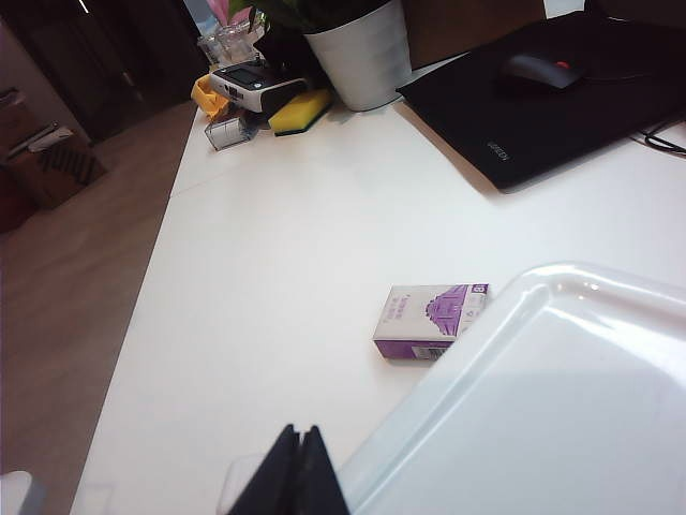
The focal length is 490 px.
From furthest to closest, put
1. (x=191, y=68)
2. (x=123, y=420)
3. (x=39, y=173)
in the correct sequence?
(x=191, y=68), (x=39, y=173), (x=123, y=420)

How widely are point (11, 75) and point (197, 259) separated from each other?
14.323 feet

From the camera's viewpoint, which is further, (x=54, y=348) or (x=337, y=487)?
(x=54, y=348)

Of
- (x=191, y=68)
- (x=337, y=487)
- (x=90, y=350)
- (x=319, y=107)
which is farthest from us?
(x=191, y=68)

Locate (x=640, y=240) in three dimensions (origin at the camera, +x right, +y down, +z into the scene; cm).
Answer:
(21.3, -1.1, 35.9)

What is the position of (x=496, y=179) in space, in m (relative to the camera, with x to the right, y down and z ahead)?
(0.141, -0.073, 0.468)

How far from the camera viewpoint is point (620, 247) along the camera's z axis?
362 mm

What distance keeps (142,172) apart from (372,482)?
3.80 m

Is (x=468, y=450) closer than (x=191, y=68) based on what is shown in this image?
Yes

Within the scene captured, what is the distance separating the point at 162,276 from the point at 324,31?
409 millimetres

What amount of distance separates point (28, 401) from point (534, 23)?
2.10 metres

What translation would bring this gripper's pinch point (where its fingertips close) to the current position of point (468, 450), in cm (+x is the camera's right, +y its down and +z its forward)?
(7.7, 7.2, 18.1)

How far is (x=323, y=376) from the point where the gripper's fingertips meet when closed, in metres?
0.28

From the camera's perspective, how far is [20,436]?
5.684 ft

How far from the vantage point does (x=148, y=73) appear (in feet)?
16.12

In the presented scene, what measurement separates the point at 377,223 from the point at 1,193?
4036mm

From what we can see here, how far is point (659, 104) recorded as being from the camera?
0.45m

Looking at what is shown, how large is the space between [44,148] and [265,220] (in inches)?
146.92

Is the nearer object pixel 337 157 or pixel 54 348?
pixel 337 157

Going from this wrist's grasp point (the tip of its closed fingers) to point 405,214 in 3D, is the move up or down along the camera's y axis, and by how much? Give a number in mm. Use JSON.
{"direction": "up", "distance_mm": 81}

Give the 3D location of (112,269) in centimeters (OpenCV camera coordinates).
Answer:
(-122.6, 7.0, 253.4)

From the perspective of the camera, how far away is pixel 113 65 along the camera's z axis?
15.914 feet

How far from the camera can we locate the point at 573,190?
1.417ft

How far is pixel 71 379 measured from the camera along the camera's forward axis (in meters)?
1.89

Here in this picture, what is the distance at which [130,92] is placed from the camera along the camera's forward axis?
16.603 feet

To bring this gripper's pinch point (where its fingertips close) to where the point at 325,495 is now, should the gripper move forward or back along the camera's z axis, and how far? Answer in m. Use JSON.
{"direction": "back", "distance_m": 0.018}

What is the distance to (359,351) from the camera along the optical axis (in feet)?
1.23
